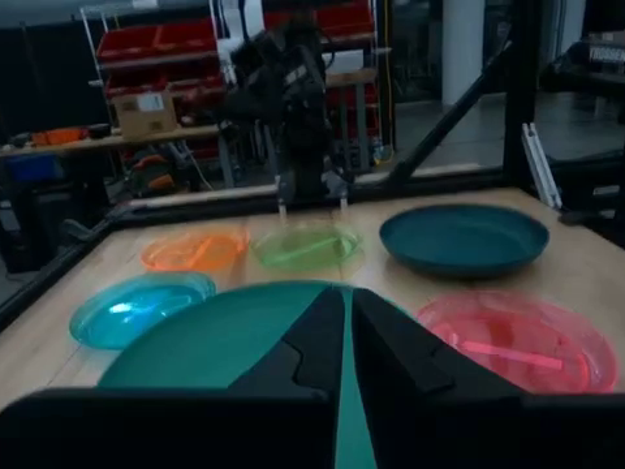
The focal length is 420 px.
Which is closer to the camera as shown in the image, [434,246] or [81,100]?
[434,246]

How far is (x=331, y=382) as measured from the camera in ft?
0.200

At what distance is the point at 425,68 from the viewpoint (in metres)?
4.395

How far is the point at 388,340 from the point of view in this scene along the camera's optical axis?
7.5cm

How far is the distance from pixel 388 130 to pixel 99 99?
2.590 meters

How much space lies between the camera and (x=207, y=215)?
75.2 cm

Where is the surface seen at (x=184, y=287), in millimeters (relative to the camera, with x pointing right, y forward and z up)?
(-157, 517, -65)

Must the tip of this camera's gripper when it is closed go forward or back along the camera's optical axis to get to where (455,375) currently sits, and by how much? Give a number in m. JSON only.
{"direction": "back", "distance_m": 0.047}

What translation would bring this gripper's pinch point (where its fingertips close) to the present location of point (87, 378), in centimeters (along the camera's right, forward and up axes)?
(-21.3, 26.7, -10.9)

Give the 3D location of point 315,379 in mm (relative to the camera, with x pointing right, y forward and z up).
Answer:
(1, 61, -21)

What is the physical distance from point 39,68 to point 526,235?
4.346 metres

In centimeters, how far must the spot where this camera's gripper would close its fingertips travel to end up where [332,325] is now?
2.9

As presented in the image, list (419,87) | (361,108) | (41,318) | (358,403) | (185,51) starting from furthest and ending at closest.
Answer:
1. (419,87)
2. (185,51)
3. (361,108)
4. (41,318)
5. (358,403)

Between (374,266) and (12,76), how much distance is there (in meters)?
4.326

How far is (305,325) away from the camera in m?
0.082

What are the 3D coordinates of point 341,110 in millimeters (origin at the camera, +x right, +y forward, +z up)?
(195, 2794, 821)

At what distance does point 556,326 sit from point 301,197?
461mm

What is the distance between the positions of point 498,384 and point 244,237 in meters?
0.602

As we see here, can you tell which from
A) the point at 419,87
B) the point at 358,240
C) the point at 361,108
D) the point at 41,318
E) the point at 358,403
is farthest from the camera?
the point at 419,87

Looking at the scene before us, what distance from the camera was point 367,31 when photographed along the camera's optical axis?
11.168ft

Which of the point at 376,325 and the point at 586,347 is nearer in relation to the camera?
the point at 376,325

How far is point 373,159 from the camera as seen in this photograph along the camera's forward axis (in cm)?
325.4

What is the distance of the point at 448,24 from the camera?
4.147 metres

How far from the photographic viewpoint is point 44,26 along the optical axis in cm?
359.2

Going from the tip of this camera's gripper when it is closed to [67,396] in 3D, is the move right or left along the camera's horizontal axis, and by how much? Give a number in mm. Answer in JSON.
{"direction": "left", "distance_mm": 31}

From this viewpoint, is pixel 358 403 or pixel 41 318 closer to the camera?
pixel 358 403

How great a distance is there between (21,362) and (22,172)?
293.2 centimetres
